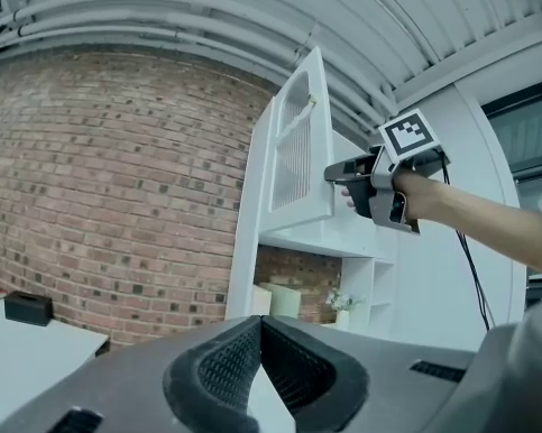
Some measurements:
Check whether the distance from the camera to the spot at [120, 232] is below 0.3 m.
No.

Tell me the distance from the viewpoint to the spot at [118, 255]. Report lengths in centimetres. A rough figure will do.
56 cm.

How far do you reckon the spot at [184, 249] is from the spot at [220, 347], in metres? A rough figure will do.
0.74 m.

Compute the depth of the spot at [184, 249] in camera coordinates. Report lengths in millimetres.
702 mm.

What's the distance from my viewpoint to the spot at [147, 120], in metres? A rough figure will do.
0.72 m.

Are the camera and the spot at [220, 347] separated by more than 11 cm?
No.

